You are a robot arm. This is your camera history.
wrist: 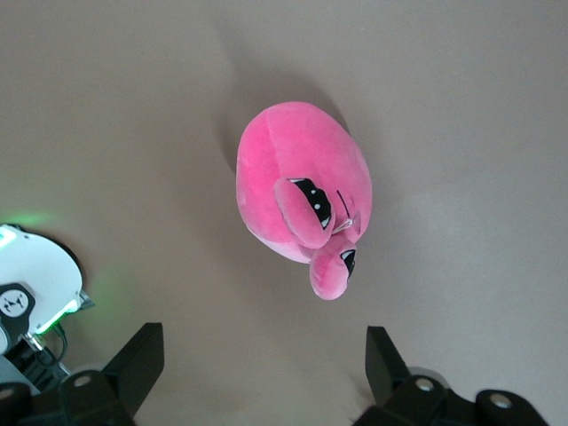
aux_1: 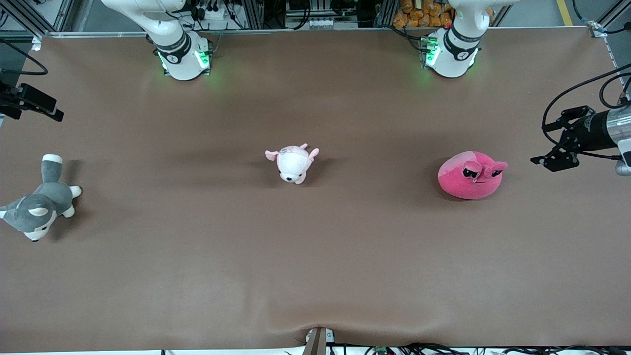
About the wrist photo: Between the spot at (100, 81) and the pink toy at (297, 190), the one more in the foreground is the pink toy at (297, 190).
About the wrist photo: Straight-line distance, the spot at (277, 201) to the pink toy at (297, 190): 19 millimetres.
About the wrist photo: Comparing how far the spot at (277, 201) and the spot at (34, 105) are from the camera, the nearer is the spot at (277, 201).
